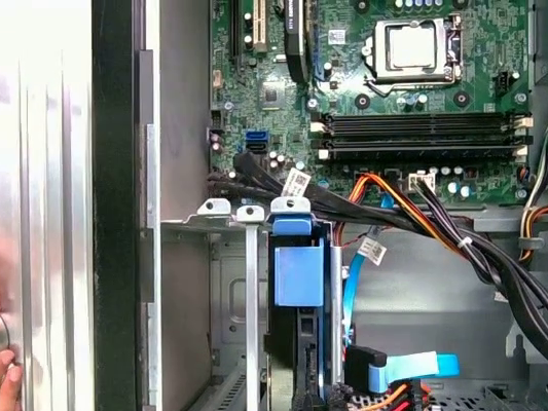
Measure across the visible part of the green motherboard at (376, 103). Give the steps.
Physical span ≈ 24.2 cm
Edges: (212, 103), (527, 103)
Span in pixels = 527 − 212 = 315 px
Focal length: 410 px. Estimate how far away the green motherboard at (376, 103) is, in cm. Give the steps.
Depth = focal length × physical span ÷ span in pixels = 410 × 24.2 ÷ 315 = 31.5 cm
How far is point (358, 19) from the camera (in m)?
0.314
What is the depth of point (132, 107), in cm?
16.7
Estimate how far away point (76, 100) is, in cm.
35.1
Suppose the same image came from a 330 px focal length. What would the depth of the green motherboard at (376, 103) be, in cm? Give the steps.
Depth = focal length × physical span ÷ span in pixels = 330 × 24.2 ÷ 315 = 25.4 cm
